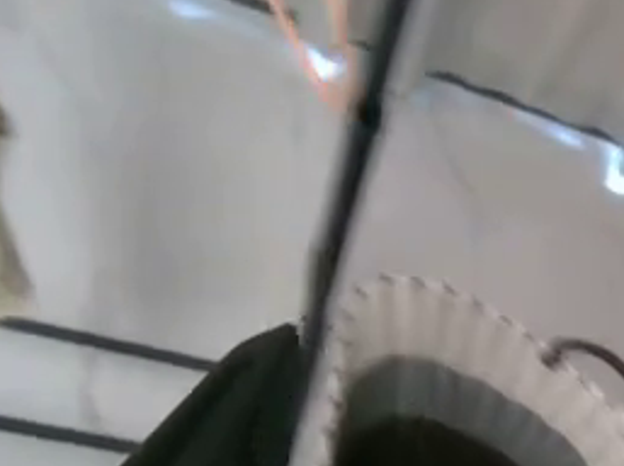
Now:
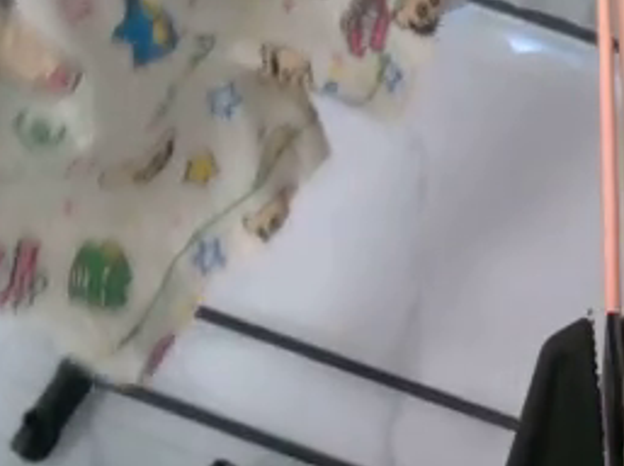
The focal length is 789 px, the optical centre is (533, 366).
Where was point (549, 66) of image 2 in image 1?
[220, 31]
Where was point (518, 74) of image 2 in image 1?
[186, 38]
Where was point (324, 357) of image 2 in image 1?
[2, 322]
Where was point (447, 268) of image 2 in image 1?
[133, 226]
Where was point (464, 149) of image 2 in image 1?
[138, 109]
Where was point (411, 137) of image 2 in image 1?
[77, 96]
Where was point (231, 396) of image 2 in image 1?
out of view
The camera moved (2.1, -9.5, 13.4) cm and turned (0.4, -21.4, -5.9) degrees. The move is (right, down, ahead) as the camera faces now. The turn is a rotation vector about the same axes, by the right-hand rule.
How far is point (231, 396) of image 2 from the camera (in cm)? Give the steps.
Match in image 1: out of view, so can't triangulate
Depth by eye ~ 112.8 cm
